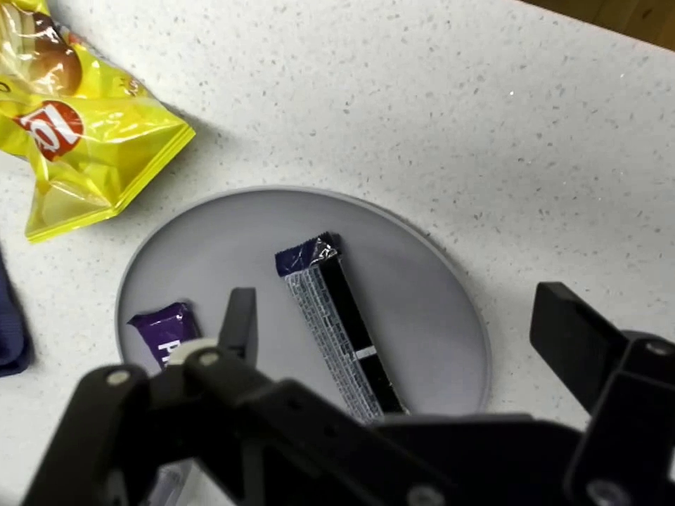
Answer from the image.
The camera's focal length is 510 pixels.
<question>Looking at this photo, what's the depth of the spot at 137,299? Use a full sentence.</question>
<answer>The spot at 137,299 appears at a camera distance of 14.1 in.</answer>
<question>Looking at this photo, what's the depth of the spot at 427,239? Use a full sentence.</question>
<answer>The spot at 427,239 appears at a camera distance of 12.7 in.</answer>
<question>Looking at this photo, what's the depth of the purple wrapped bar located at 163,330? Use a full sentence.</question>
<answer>The purple wrapped bar located at 163,330 appears at a camera distance of 14.0 in.</answer>
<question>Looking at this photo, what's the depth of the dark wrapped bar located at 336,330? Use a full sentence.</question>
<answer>The dark wrapped bar located at 336,330 appears at a camera distance of 13.1 in.</answer>
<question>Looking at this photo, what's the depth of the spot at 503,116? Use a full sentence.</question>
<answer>The spot at 503,116 appears at a camera distance of 11.2 in.</answer>
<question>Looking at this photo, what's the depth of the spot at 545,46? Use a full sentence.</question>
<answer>The spot at 545,46 appears at a camera distance of 10.5 in.</answer>
